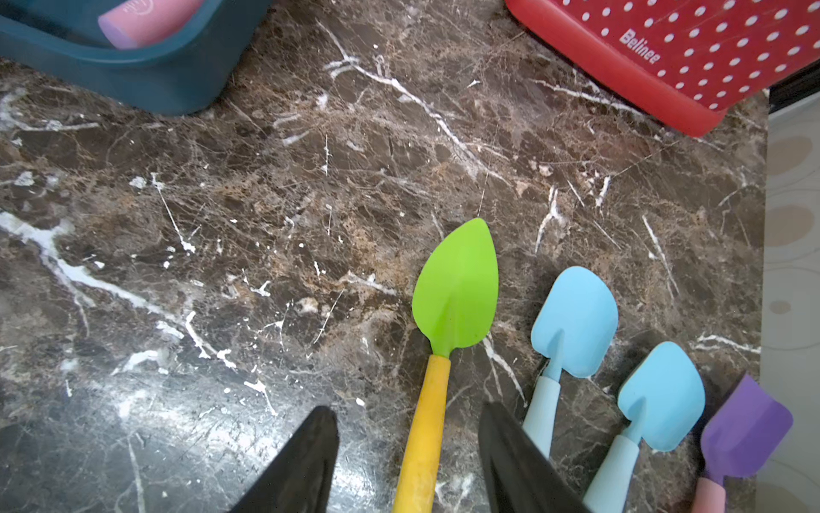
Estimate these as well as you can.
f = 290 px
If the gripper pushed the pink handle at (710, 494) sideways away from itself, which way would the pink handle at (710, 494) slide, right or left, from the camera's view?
Right
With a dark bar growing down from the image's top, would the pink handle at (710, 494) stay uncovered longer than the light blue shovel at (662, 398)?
Yes
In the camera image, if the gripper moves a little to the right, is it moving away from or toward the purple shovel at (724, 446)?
Toward
